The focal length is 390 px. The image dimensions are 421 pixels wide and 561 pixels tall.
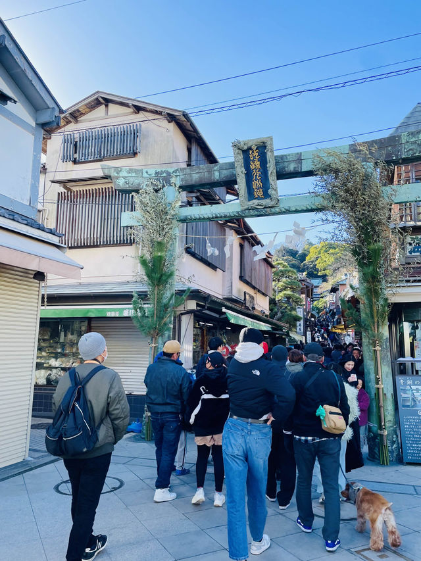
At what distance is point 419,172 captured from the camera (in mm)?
11266

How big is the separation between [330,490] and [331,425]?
0.63 meters

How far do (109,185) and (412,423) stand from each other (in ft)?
34.3

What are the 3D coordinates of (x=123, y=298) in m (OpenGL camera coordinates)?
(-2.40, -0.51, -10.80)

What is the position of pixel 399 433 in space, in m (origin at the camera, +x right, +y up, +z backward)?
(3.38, -2.73, -7.02)

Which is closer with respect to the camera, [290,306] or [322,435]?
[322,435]

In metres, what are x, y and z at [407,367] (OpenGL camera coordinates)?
(4.46, -1.96, -8.88)

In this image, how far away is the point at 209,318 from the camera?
14.0 metres

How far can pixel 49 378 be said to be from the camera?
11672mm

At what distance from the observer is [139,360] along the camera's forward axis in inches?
431

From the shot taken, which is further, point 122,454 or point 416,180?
point 416,180

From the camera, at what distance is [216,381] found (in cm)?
498

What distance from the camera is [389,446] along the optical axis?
697cm

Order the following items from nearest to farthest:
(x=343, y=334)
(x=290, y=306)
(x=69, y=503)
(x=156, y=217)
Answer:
(x=69, y=503)
(x=156, y=217)
(x=290, y=306)
(x=343, y=334)

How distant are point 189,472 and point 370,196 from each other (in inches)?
228

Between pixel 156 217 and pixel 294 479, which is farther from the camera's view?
pixel 156 217

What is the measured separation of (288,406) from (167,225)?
6039 mm

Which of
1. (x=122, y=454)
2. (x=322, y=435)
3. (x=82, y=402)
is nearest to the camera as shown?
(x=82, y=402)

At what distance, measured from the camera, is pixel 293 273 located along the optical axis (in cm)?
2927

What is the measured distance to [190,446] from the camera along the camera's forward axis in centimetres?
822

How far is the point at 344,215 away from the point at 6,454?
23.9ft

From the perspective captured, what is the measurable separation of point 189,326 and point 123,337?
1.99 metres

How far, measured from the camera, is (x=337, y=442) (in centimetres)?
407
